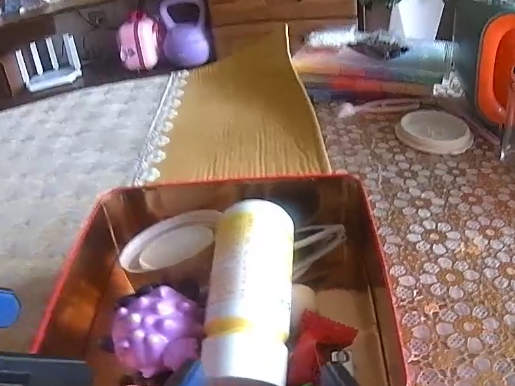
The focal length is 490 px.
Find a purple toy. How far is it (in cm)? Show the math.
Location: (157, 326)
Edges: (112, 344), (202, 315)
Size in the image = √((202 − 112)² + (344 − 315)²) = 95 px
Physical size ≈ 5.2 cm
Distance = focal length × physical size / size in the image = 490 × 5.2 / 95 = 26.8 cm
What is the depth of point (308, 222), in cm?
34.2
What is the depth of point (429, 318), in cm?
30.4
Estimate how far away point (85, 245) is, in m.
0.29
